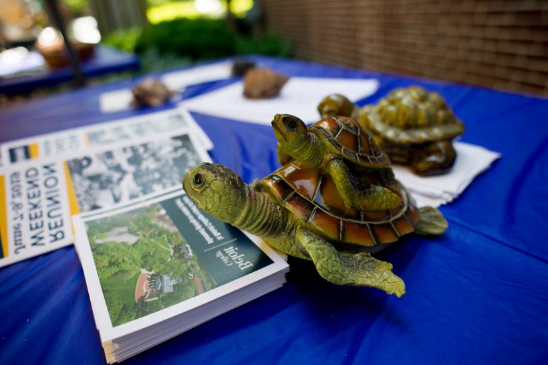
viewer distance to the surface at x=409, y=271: 32.4 centimetres
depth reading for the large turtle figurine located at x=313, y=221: 29.0 centimetres
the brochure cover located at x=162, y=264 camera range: 32.4 centimetres
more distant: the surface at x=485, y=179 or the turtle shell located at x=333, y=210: The surface at x=485, y=179
